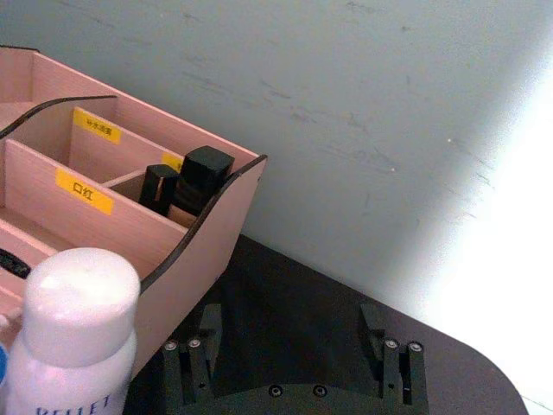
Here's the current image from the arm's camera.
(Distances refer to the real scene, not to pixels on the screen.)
Measure the spot at pixel (162, 270) to the spot at pixel (359, 296), straight line.
Answer:
28.4 cm
Please compare the spot at pixel (51, 308) and the spot at pixel (162, 270) and say which is nearer to the camera.
Answer:
the spot at pixel (51, 308)
18 cm: is the spot at pixel (181, 331) farther than that from the camera?
Answer:
yes
